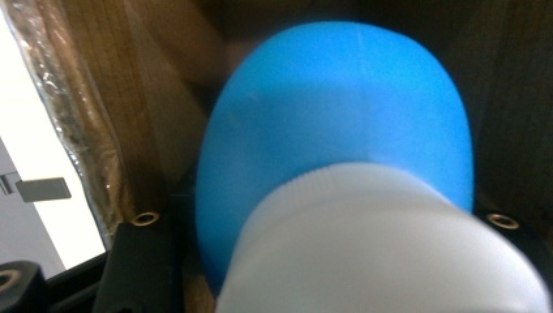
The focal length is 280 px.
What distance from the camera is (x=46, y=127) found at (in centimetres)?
23.8

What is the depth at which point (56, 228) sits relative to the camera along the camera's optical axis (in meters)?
0.279

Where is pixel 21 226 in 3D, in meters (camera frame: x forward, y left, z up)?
(0.295, 0.268, -0.073)

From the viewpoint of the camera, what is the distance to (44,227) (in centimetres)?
29.4

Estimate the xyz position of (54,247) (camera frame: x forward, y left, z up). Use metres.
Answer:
(0.301, 0.239, -0.097)

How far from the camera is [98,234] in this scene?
0.281 metres

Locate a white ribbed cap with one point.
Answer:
(378,248)

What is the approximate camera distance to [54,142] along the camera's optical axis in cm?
24.4

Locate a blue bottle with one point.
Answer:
(339, 123)

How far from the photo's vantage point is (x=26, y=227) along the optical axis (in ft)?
0.969

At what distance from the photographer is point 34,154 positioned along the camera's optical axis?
248mm

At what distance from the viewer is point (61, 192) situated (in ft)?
0.860
